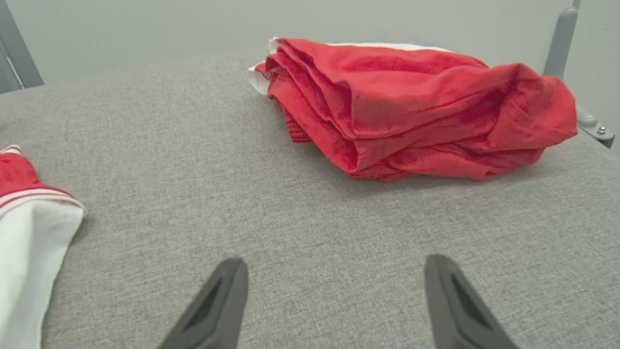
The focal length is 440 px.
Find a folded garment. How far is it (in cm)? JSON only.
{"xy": [410, 105], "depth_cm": 21.1}
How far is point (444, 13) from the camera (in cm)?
80.1
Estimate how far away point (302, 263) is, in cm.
21.5
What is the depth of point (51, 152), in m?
0.29
